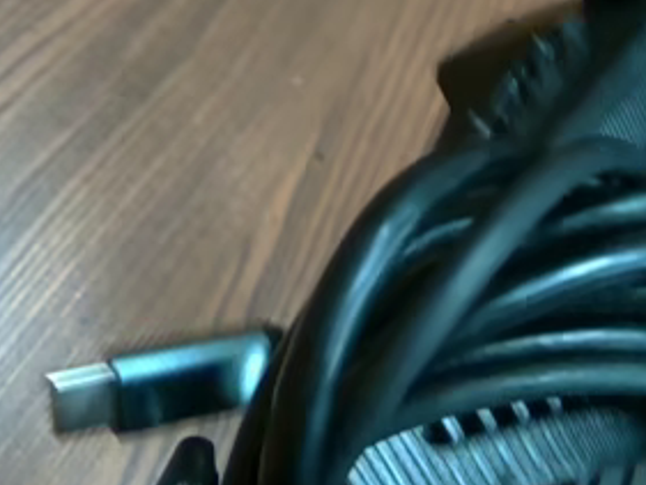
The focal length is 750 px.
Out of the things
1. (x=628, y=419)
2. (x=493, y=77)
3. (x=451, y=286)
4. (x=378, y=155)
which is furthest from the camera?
(x=378, y=155)

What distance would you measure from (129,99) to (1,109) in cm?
5.6

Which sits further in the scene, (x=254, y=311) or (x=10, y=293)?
(x=254, y=311)

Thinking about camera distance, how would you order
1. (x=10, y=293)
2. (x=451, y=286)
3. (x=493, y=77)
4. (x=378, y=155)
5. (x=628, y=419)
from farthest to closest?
(x=378, y=155) > (x=10, y=293) > (x=493, y=77) > (x=628, y=419) > (x=451, y=286)

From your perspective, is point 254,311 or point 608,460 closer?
point 608,460

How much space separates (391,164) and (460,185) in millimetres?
313

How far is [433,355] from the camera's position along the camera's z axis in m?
0.080

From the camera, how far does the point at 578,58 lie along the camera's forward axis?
10.8 centimetres

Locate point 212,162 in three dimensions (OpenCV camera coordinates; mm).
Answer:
(-52, -38, 344)

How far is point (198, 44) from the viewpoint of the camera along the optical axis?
0.355 metres

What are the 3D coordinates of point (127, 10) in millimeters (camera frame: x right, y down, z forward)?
(-92, -109, 340)

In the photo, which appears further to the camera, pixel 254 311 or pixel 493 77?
pixel 254 311

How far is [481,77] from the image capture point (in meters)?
0.135

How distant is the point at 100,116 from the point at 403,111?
0.552 ft

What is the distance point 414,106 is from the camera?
0.416 m

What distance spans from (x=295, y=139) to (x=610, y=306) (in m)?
0.287

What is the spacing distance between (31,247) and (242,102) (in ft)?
0.409

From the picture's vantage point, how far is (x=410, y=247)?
3.29 inches

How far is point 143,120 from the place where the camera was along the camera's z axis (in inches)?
13.04

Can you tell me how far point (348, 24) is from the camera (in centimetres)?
40.6

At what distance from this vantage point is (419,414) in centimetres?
8.5

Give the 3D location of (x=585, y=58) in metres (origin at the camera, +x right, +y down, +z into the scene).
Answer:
(0.037, -0.026, 0.107)

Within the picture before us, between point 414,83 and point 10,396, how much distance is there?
0.266 metres
